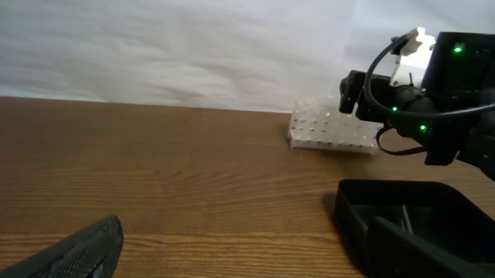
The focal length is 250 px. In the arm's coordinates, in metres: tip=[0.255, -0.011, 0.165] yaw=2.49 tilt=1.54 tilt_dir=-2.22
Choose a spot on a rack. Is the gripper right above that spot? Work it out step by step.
Rack: pixel (332, 128)
Where the gripper would land: below the image
Error right in the image ≈ 0.161 m
Error up in the image ≈ 0.382 m
Image right, in the arm's axes = (cos(yaw), sin(yaw)) = (cos(2.49), sin(2.49)) = (-0.795, 0.606)
Image up, in the arm's axes = (-sin(yaw), cos(yaw)) = (-0.606, -0.795)
Move = error right × image right + error up × image up = 0.161 × (-0.795, 0.606) + 0.382 × (-0.606, -0.795) = (-0.359, -0.206) m
Target = tip + move = (0.255, -0.011) + (-0.359, -0.206) = (-0.104, -0.217) m
Length of the move = √((-0.359)² + (-0.206)²) = 0.414 m
Lined up (within 0.02 m)? 0.414 ≥ 0.02, so no
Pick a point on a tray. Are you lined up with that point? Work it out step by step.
Tray: pixel (363, 202)
Where the gripper would land: below the image
Error right in the image ≈ 0.182 m
Error up in the image ≈ 0.224 m
Image right, in the arm's axes = (cos(yaw), sin(yaw)) = (cos(2.49), sin(2.49)) = (-0.795, 0.606)
Image up, in the arm's axes = (-sin(yaw), cos(yaw)) = (-0.606, -0.795)
Move = error right × image right + error up × image up = 0.182 × (-0.795, 0.606) + 0.224 × (-0.606, -0.795) = (-0.280, -0.068) m
Target = tip + move = (0.255, -0.011) + (-0.280, -0.068) = (-0.025, -0.079) m
Length of the move = √((-0.280)² + (-0.068)²) = 0.288 m
Lined up (within 0.02 m)? 0.288 ≥ 0.02, so no
